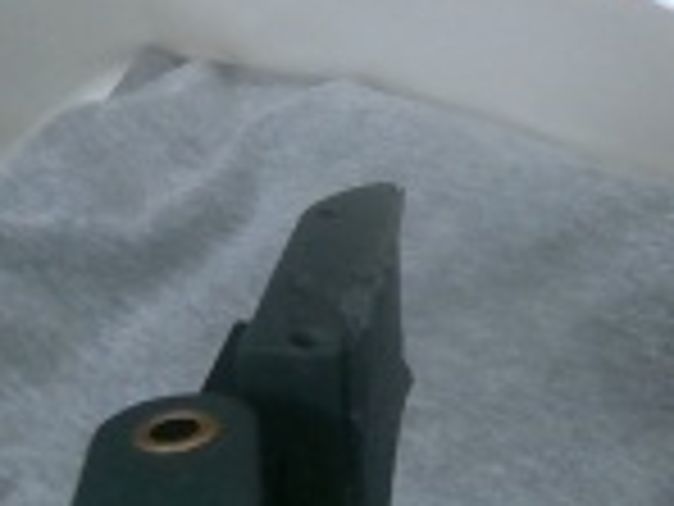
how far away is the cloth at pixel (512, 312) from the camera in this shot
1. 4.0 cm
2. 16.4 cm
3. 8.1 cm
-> 2
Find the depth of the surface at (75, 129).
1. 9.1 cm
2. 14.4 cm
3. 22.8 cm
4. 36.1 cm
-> 3
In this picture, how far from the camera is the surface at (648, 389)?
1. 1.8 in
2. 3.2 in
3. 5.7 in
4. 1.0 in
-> 3
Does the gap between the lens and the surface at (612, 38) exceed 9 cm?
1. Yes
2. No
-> 1
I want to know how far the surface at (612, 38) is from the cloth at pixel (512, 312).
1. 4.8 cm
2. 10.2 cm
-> 1
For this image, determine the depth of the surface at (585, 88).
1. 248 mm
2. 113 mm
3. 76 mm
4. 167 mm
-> 4
